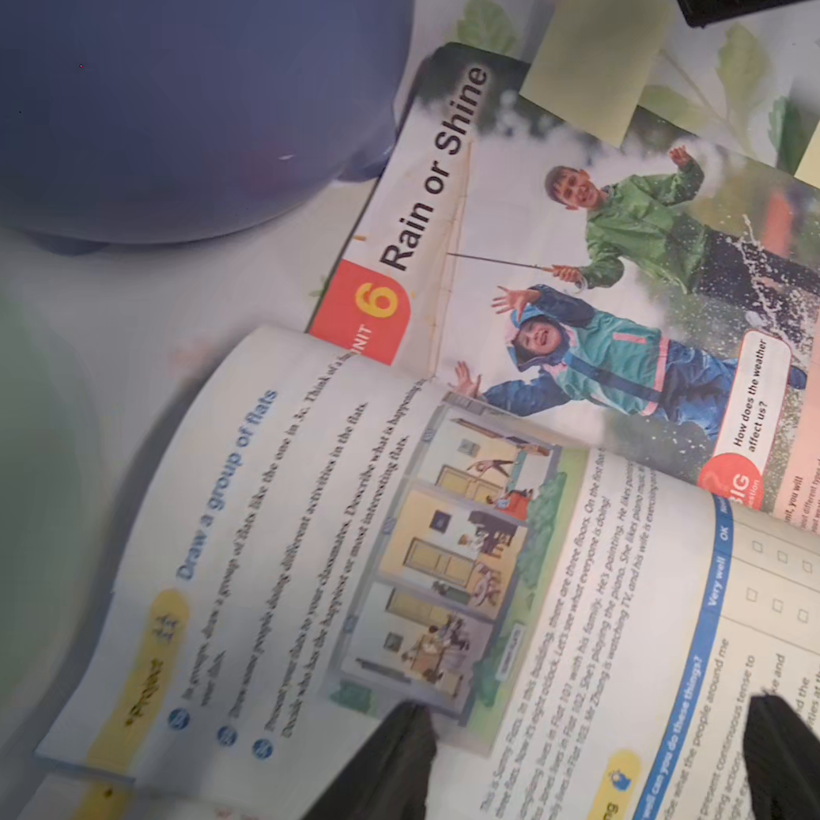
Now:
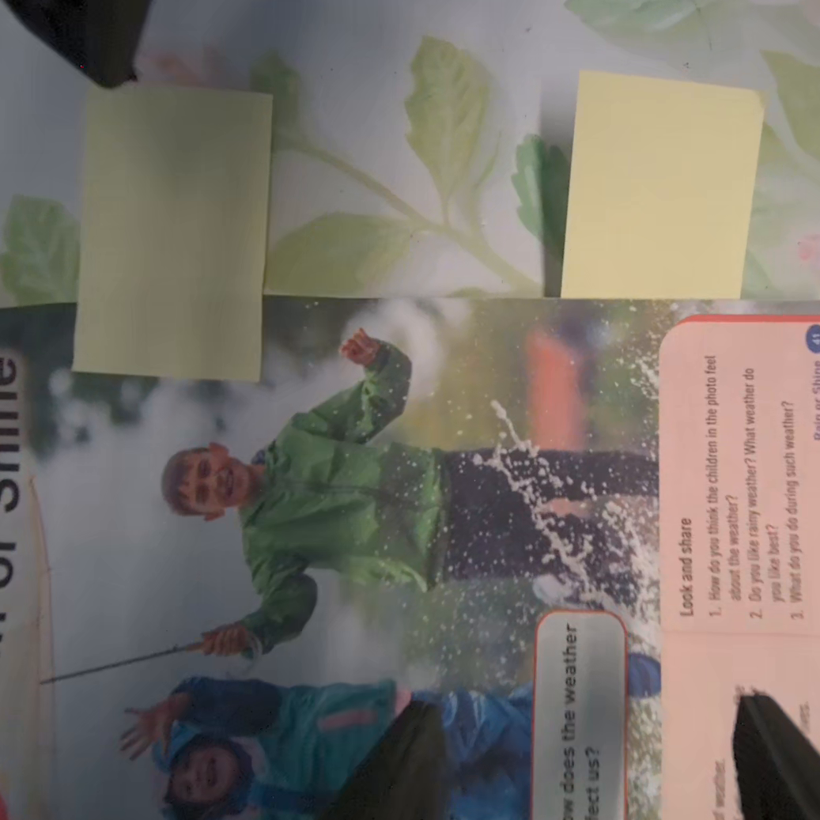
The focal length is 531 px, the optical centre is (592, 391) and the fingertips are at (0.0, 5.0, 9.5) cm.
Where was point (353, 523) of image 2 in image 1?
[651, 244]
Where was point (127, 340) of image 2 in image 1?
[555, 93]
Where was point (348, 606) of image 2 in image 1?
[639, 284]
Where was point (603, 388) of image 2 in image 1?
[804, 232]
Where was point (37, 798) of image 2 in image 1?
[432, 313]
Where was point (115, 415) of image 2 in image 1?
[532, 130]
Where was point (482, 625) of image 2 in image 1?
[715, 322]
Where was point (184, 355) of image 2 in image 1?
[583, 115]
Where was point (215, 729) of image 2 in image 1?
[551, 315]
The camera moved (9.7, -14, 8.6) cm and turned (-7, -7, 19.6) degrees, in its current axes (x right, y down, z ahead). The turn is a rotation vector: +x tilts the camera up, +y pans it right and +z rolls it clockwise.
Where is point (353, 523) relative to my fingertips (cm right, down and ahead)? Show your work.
In image 1: (651, 244)
Lens distortion: small
Without the rotation = (651, 244) rotated by (7, 7, -19.6) degrees = (653, 146)
Disparity in y = 146 − 523 = -377 px
Pixels from centre = 146 − 391 = -245 px
Depth = (focal length × move down − pixels from centre × move ahead) / disparity = (531 × (-14) − (-245) × 8.6) / (-377) = (-7434 − (-2107)) / (-377) = -5327 / (-377) = 14.1 cm
Right of the camera ≈ -6.3 cm
Down from the camera ≈ 3.2 cm
Offset = (right, down, depth) − fingertips = (-6.3, 3.2, 14.1) − (0.0, 5.0, 9.5) = (-6.3, -1.8, 4.6) cm
Between the fingers? no
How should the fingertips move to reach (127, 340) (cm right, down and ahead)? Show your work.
In image 1: (555, 93)
Lens distortion: small
Without the rotation = (555, 93) rotated by (7, 7, -19.6) degrees = (503, 28)
Disparity in x = 503 − 127 = 376 px
Pixels from centre = 503 − 592 = -89 px
Depth = (focal length × move right − pixels from centre × move ahead) / disparity = (531 × 9.7 − (-89) × 8.6) / 376 = (5150.7 − (-765.4)) / 376 = 5916.1 / 376 = 15.7 cm
Right of the camera = (x − centre x) × depth / focal length = (127 − 592) × 15.7 / 531 = -13.7 cm
Down from the camera = (y − centre y) × depth / focal length = (340 − 391) × 15.7 / 531 = -1.5 cm
Offset = (right, down, depth) − fingertips = (-13.7, -1.5, 15.7) − (0.0, 5.0, 9.5) = (-13.7, -6.5, 6.2) cm
Between the fingers? no
